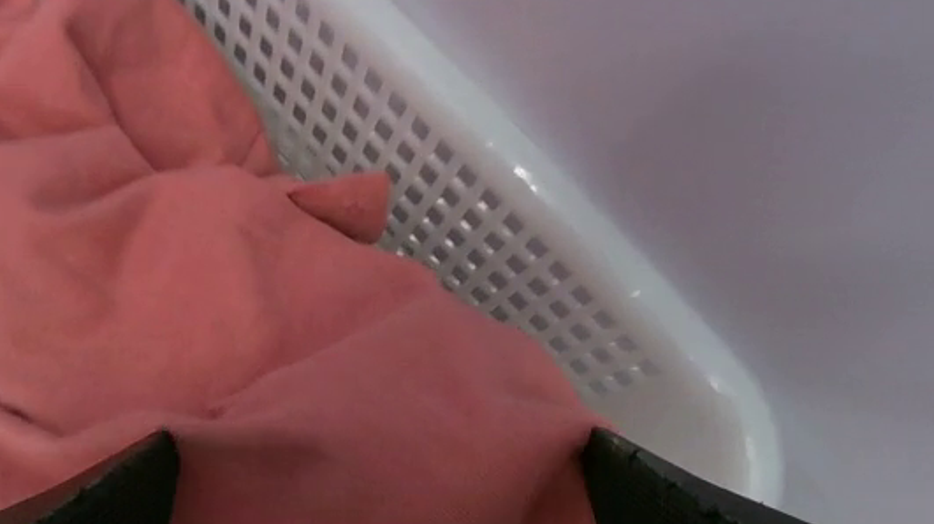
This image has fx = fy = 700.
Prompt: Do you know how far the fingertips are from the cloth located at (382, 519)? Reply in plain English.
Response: The separation between the fingertips and the cloth located at (382, 519) measures 0.8 inches.

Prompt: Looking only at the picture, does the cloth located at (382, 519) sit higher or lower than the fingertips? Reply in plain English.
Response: The cloth located at (382, 519) is lower in the picture.

